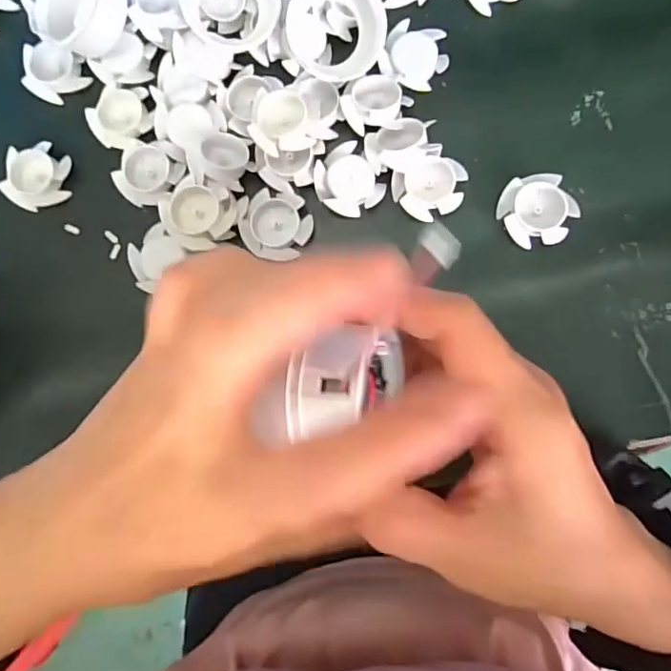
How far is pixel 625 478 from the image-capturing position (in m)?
0.246

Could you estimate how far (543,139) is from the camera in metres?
0.305

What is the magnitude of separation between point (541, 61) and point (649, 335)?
173 mm

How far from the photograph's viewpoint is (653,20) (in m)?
0.309

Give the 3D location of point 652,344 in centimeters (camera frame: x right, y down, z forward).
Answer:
(17.3, 0.3, 29.5)

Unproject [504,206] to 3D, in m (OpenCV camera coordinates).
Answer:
(0.096, -0.075, 0.298)

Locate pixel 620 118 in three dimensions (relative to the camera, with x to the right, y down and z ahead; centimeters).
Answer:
(16.8, -12.9, 30.5)

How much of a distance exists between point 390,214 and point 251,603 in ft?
1.019

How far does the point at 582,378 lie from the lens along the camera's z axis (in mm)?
301

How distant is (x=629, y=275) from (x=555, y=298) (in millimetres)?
40

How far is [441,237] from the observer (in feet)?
1.016

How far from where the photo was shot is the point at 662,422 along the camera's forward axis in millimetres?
293

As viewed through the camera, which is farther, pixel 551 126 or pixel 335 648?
pixel 335 648

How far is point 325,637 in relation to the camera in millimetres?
380

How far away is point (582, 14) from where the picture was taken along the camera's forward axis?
0.310 m

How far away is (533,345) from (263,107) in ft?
0.671

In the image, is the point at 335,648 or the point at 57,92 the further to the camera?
the point at 335,648

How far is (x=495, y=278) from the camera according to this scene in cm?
30.9

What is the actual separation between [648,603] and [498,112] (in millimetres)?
253

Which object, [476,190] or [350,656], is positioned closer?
[476,190]

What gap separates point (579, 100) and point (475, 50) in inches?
2.70
